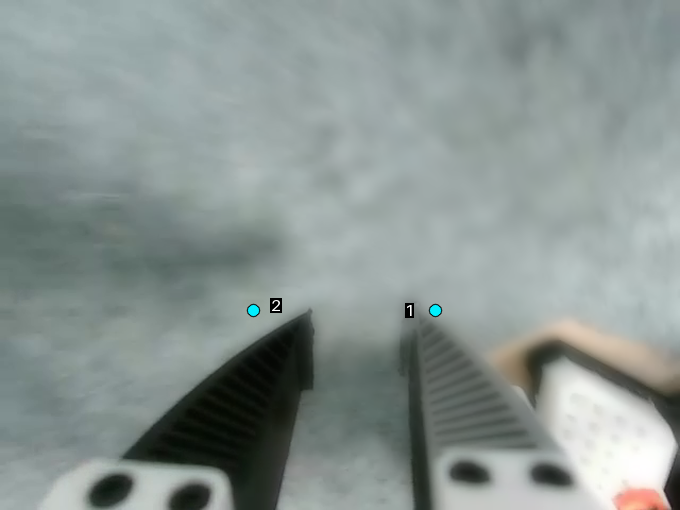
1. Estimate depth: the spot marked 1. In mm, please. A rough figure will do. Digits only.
187
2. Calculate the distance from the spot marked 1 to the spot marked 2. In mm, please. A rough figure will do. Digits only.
70
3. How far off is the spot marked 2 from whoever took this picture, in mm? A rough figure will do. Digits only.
185
